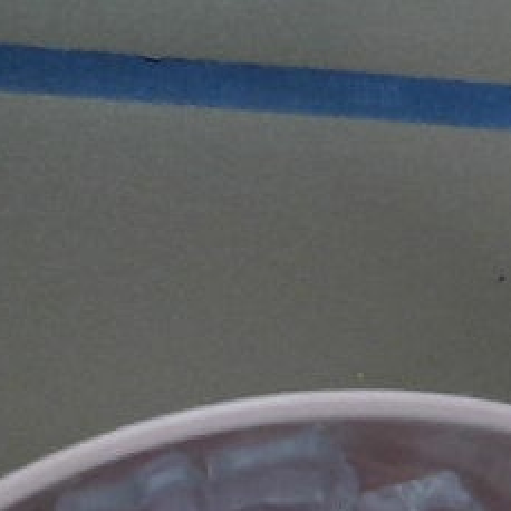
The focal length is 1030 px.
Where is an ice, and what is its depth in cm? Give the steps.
Position in the image: (282, 492)
Edge pixels: (209, 508), (354, 502)
Apparent size = √((354 - 209)² + (508 - 502)²) = 145 px
Real size ≈ 2.6 cm
Depth = focal length · real size / apparent size = 1030 · 2.6 / 145 = 18.5 cm
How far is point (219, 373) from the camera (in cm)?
23.2
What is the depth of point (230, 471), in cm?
17.0
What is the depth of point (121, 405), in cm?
23.0
